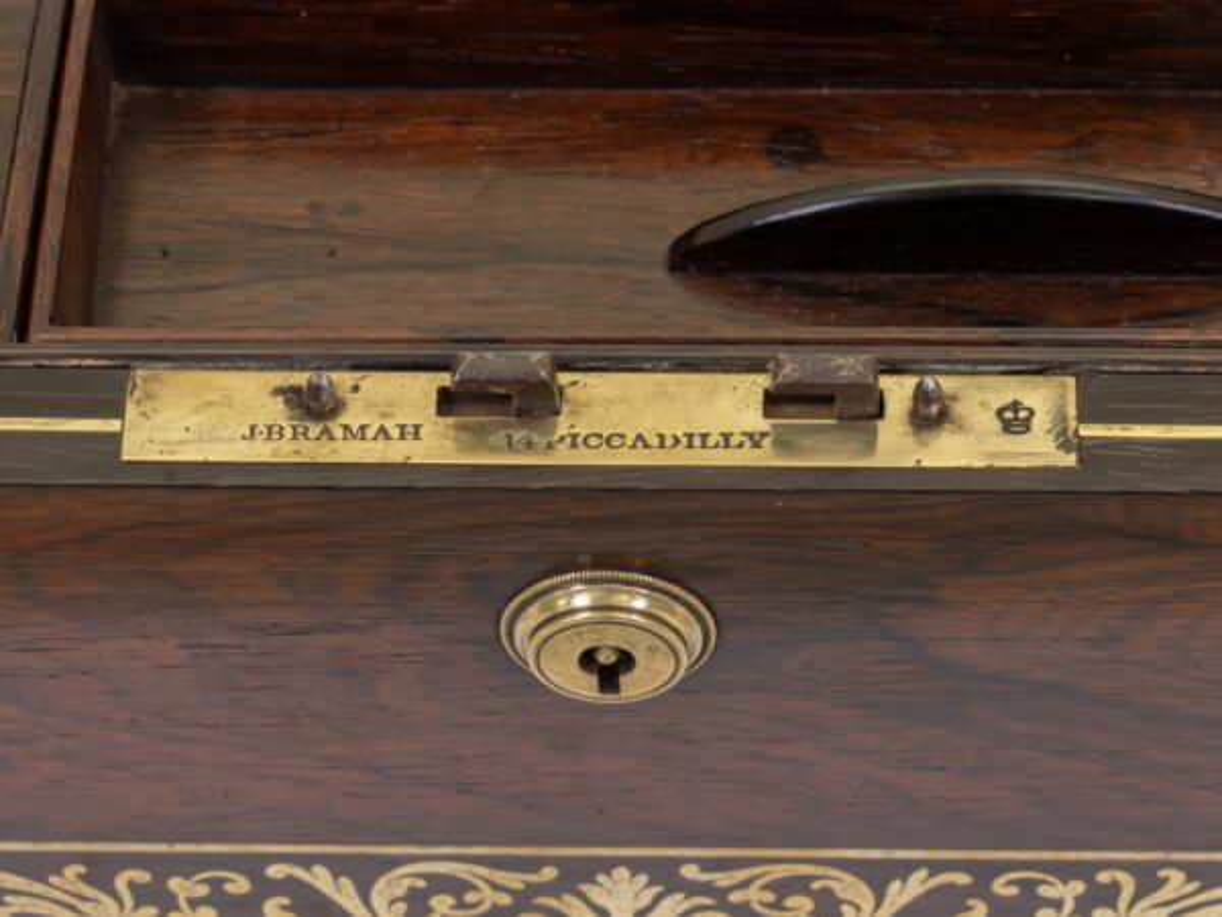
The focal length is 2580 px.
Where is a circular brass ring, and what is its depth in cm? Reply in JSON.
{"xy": [607, 634], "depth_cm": 24.0}
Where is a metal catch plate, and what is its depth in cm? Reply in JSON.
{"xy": [587, 420], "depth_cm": 23.1}
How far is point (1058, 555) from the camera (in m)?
0.235
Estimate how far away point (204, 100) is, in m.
0.285
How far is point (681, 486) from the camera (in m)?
0.228
